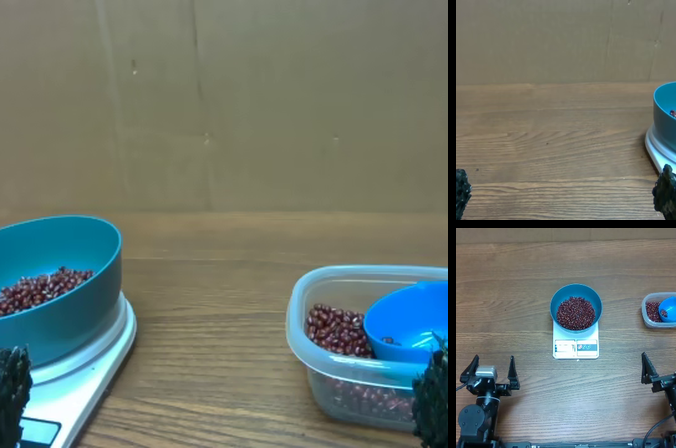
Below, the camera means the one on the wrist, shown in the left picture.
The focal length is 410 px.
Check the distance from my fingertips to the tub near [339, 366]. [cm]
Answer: 17
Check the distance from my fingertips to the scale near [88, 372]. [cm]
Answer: 27
